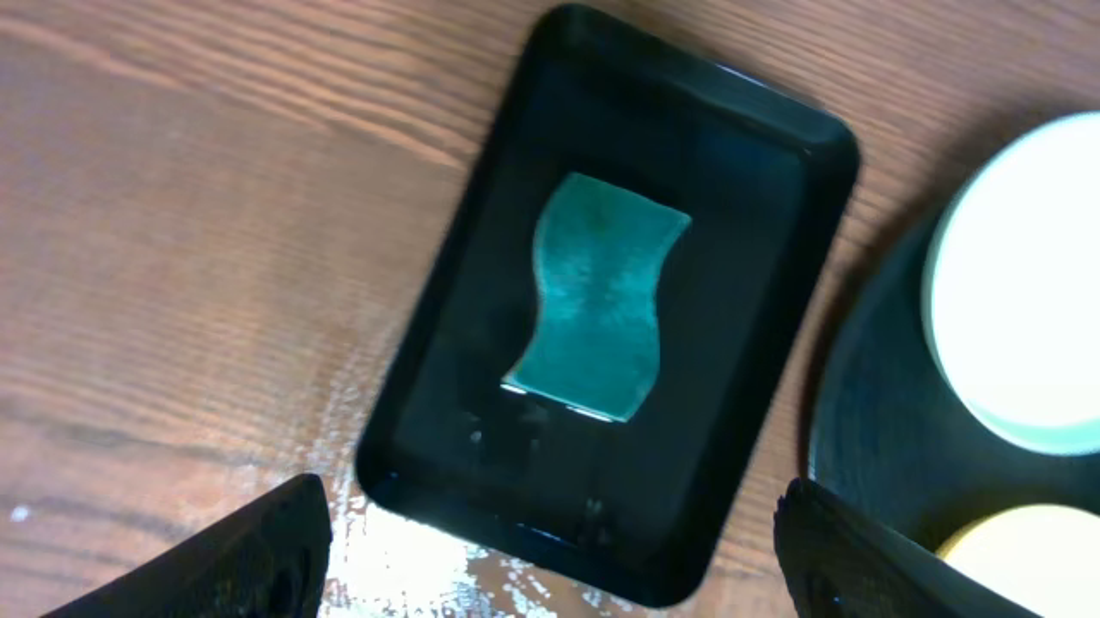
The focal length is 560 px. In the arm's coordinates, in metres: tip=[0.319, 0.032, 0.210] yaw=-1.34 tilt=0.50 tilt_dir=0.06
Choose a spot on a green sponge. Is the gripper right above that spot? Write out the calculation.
Green sponge: at (609, 232)
Spot straight below the gripper: (516, 388)
Offset right in the picture ≈ 0.047 m
Offset up in the picture ≈ 0.081 m
Picture right, in the arm's axes = (cos(yaw), sin(yaw)) = (cos(-1.34), sin(-1.34)) = (0.229, -0.973)
Picture up, in the arm's axes = (-sin(yaw), cos(yaw)) = (0.973, 0.229)
Move = offset right * picture right + offset up * picture up = 0.047 * (0.229, -0.973) + 0.081 * (0.973, 0.229) = (0.090, -0.027) m
Target = tip + move = (0.319, 0.032) + (0.090, -0.027) = (0.409, 0.005) m
Distance to move = sqrt(0.090^2 + (-0.027)^2) = 0.094 m
Lined up (within 0.02 m)? 0.094 >= 0.02, so no
